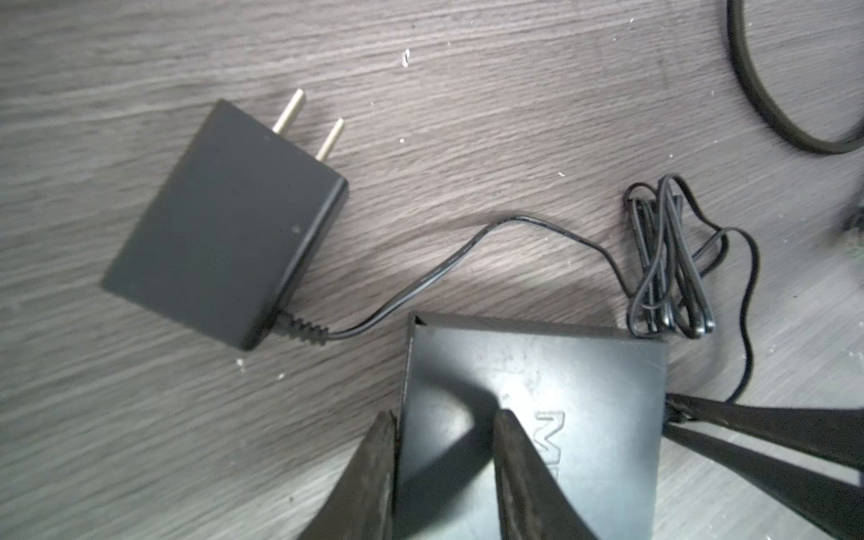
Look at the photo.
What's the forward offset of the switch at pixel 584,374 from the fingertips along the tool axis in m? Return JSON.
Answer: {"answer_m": 0.010}
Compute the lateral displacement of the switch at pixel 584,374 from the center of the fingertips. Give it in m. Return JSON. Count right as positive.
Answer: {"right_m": 0.047}
